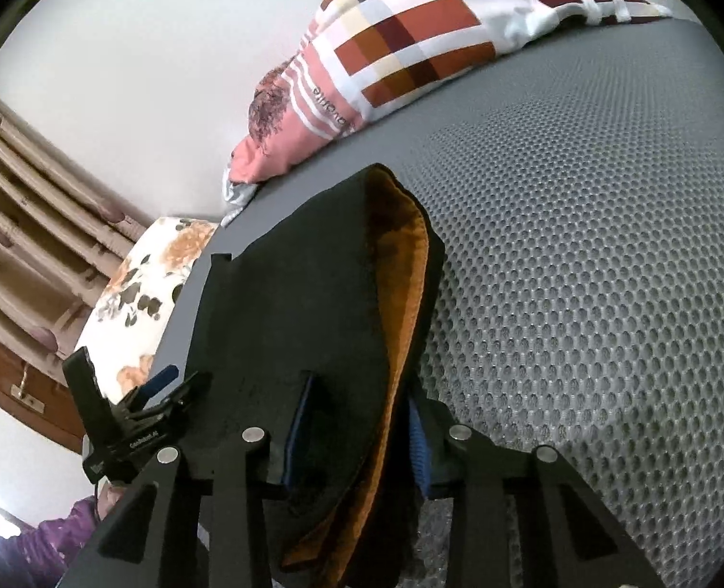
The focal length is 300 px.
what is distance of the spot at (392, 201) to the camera The depth is 0.139 m.
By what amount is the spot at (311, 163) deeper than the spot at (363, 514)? I'd say 0.336 m.
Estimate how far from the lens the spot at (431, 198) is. That's 0.186 m.
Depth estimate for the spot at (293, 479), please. 0.068 m, roughly.
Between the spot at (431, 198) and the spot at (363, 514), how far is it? Approximately 0.180 m.
